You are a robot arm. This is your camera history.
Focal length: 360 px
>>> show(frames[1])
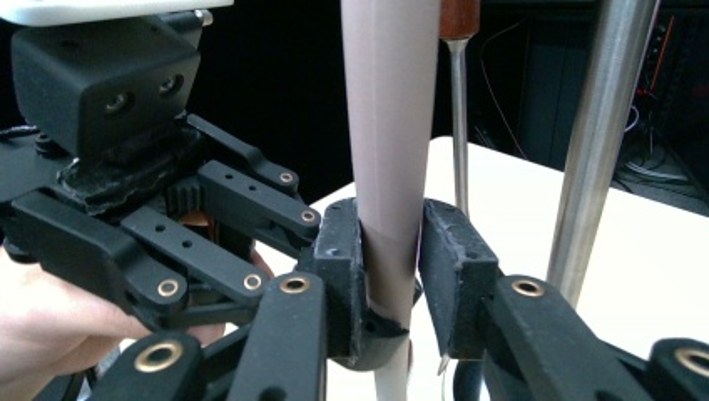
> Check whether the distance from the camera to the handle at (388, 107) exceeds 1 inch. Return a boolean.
true
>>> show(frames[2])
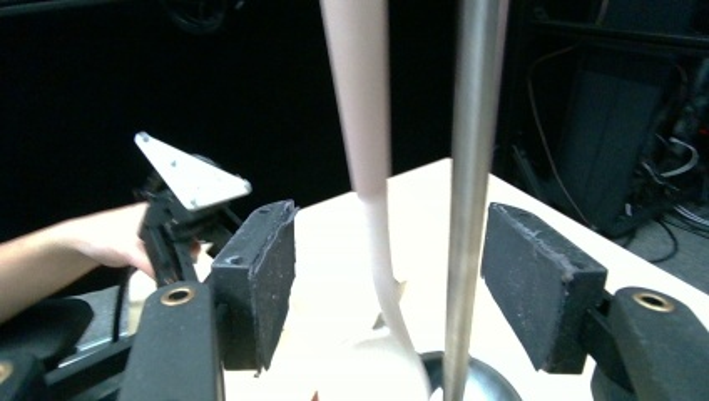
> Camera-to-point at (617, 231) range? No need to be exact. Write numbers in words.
fifty-three inches
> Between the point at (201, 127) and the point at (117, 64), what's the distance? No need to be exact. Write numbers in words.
ten inches
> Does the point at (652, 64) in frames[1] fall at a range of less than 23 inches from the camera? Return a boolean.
false
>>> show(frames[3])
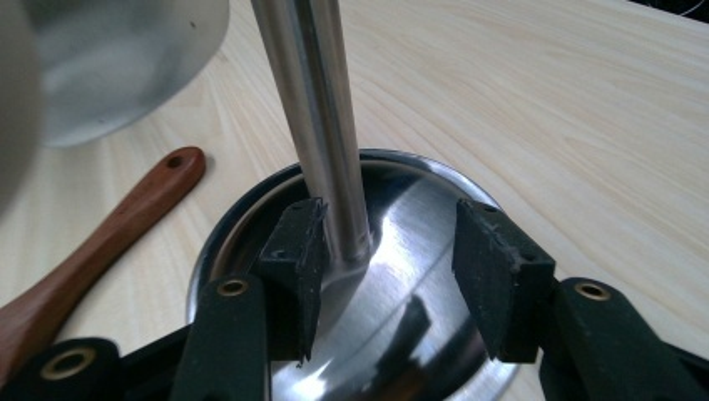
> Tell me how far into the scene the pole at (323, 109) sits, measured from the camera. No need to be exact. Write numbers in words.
three inches
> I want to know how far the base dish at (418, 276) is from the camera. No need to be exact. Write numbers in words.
six inches
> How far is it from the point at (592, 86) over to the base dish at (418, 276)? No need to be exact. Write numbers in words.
seven inches
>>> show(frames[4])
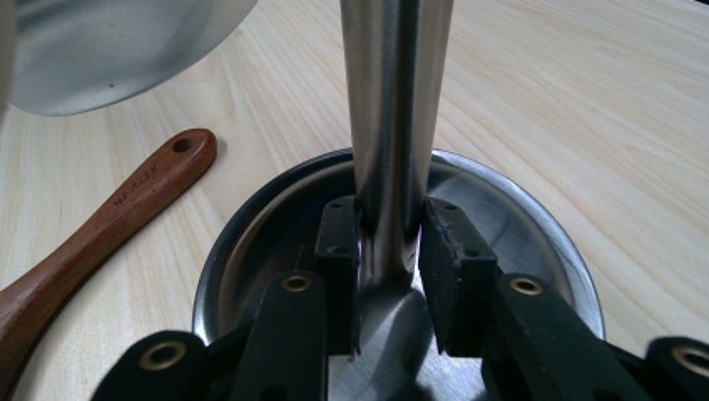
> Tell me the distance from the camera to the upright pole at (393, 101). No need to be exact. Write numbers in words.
two inches
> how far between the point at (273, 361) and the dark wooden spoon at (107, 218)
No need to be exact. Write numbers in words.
five inches
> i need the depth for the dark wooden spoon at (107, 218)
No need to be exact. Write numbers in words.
six inches
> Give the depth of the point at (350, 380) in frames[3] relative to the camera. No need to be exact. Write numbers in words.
five inches
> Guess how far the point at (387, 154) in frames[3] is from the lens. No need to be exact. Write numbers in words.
eight inches
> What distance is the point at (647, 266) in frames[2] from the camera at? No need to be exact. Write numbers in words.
seventeen inches
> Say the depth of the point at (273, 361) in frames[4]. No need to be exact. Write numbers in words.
two inches
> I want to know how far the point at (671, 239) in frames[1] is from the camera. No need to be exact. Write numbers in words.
sixteen inches
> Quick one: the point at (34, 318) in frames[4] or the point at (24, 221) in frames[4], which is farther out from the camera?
the point at (24, 221) in frames[4]
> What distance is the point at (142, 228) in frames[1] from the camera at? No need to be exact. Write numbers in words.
five inches
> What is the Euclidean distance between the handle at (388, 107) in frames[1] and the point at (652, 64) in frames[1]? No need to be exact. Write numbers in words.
seventy-five inches
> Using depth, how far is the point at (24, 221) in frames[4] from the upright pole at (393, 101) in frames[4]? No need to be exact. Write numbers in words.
eight inches
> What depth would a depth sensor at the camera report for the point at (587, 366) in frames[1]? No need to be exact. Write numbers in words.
two inches
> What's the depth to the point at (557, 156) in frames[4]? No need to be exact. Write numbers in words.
seven inches
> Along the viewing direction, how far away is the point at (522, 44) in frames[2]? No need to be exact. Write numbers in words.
forty-nine inches
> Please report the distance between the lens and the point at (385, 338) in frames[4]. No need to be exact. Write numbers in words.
four inches
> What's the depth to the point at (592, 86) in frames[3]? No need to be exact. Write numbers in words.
nine inches
